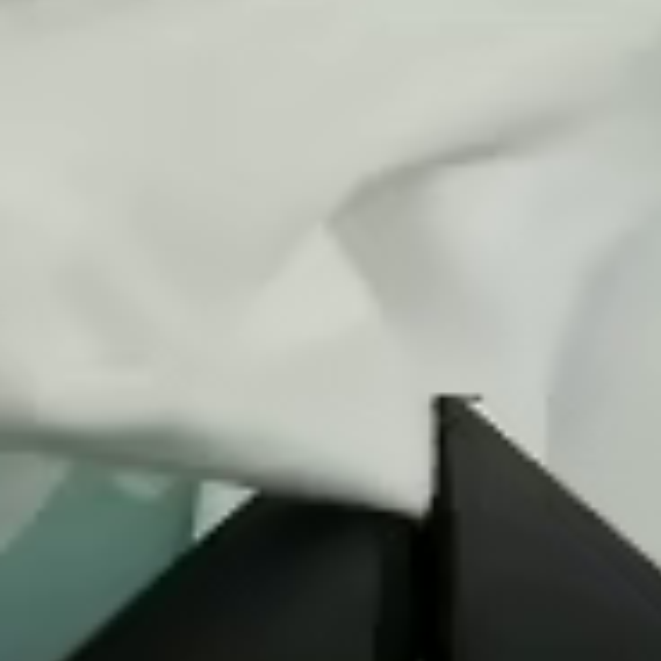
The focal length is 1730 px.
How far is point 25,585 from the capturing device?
205mm

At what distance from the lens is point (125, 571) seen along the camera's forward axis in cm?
21.5

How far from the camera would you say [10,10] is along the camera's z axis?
0.536ft

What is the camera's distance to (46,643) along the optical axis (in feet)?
0.70

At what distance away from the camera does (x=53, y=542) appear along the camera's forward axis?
203 millimetres

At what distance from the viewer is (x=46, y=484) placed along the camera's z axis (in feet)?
0.64
